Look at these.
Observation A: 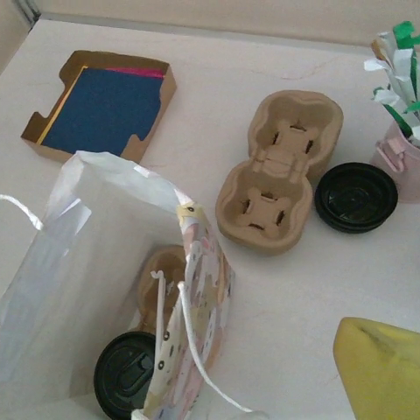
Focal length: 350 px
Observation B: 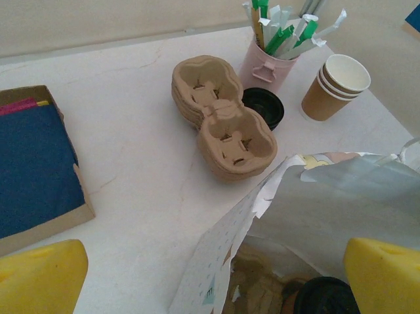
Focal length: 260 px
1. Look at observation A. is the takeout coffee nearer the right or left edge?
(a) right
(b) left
b
